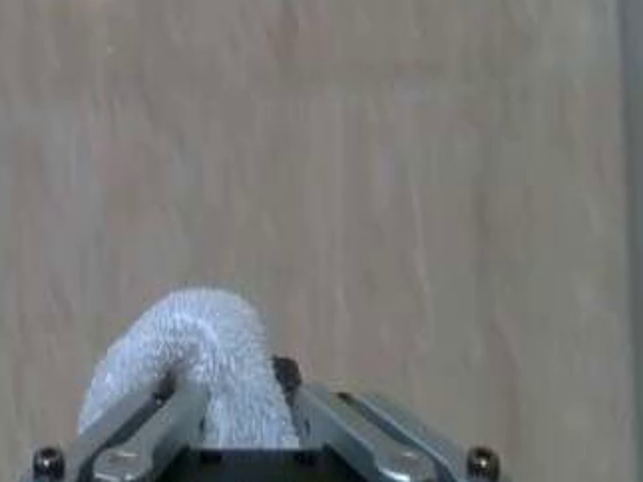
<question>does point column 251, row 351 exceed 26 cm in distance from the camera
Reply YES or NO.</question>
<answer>NO.</answer>
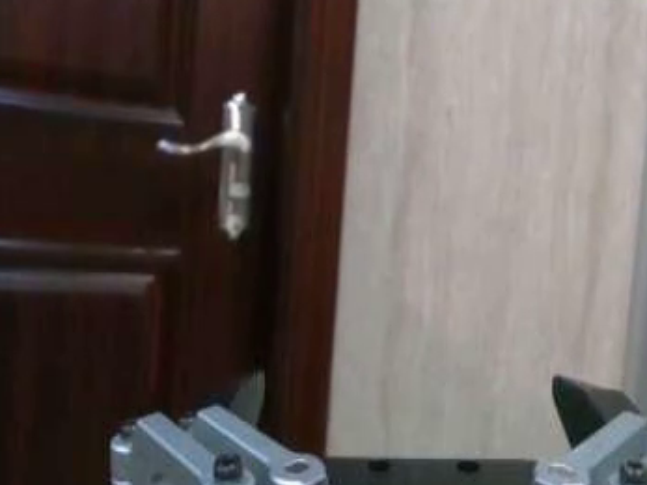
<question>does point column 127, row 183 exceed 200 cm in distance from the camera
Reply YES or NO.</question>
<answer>NO.</answer>
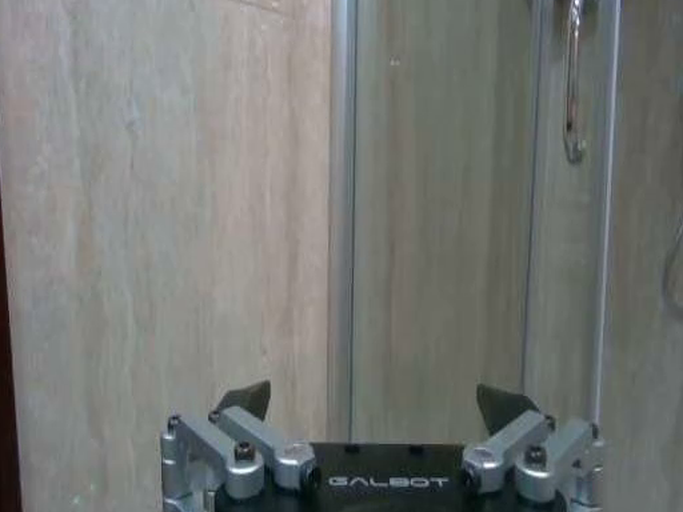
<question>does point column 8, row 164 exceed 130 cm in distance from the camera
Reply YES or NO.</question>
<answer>NO.</answer>
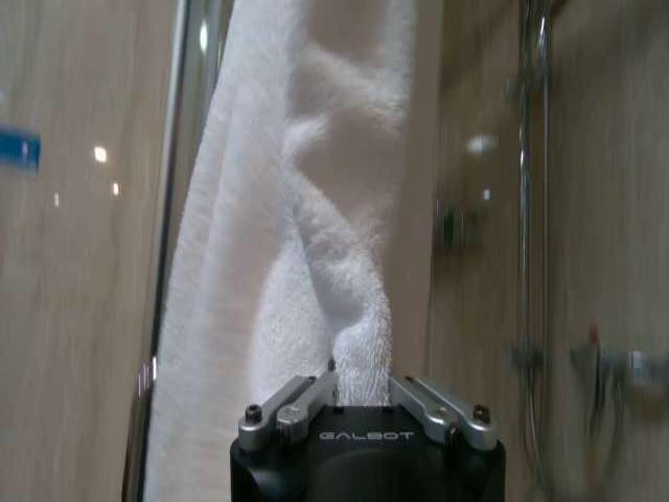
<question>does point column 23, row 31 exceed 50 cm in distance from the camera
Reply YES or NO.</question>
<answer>YES.</answer>
